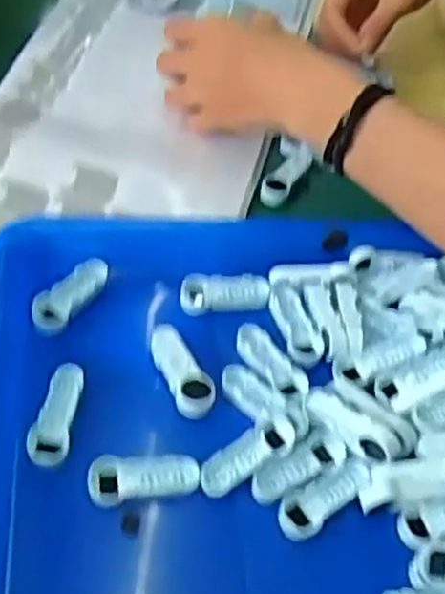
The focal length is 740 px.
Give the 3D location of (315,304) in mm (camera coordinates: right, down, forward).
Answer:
(52, 4, 416)

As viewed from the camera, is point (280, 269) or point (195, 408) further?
point (280, 269)

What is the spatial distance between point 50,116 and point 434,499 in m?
0.337

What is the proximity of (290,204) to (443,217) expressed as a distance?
5.54 inches

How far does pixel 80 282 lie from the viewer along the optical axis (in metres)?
0.400

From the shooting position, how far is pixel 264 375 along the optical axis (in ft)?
1.259

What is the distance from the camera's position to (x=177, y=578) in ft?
1.054

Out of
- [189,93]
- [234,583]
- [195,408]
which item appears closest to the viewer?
[234,583]

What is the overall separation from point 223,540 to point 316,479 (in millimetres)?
53

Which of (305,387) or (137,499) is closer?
(137,499)

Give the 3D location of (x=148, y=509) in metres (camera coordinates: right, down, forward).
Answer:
(-0.034, 0.097, 0.335)

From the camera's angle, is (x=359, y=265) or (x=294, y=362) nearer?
(x=294, y=362)

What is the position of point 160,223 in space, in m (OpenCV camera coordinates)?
(-0.034, -0.041, 0.413)

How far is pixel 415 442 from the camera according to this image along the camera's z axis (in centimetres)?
36.7

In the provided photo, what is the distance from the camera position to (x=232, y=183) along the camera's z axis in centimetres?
50.4

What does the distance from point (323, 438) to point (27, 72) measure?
35.9 centimetres

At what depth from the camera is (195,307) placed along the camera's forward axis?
408mm

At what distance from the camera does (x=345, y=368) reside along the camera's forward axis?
0.401 metres

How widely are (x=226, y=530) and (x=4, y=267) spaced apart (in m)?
0.173

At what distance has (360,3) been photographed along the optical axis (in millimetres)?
551

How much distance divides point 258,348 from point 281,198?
13.0 cm

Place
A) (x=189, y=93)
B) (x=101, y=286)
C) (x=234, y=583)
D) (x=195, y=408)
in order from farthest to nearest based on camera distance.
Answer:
(x=189, y=93)
(x=101, y=286)
(x=195, y=408)
(x=234, y=583)

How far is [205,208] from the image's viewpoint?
49.8cm
